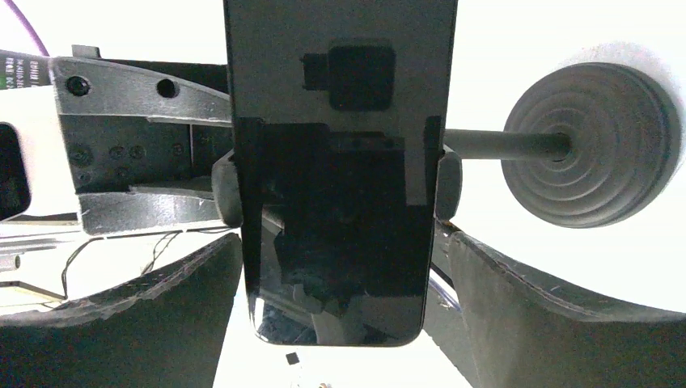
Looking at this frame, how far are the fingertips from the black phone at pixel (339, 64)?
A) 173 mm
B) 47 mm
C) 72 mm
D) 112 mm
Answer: C) 72 mm
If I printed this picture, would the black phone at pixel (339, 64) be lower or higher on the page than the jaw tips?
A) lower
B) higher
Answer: B) higher
